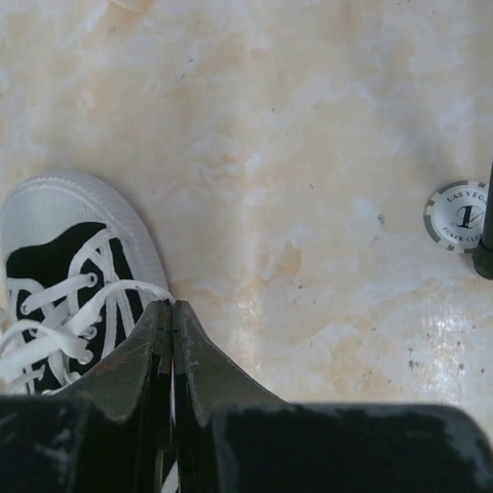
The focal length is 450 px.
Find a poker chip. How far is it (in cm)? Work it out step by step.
Position in the image: (456, 202)
Opposite edges: (449, 249), (459, 180)
Span in the image = sqrt((459 - 449)**2 + (249 - 180)**2) = 70 px
Actual span ~ 3.9 cm
Distance from the camera = focal length * actual span / span in the image = 450 * 3.9 / 70 = 25.1 cm
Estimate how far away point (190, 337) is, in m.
0.108
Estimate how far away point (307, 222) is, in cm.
26.8
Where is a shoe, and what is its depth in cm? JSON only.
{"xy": [84, 282], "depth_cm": 25.6}
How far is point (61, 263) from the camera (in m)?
0.266
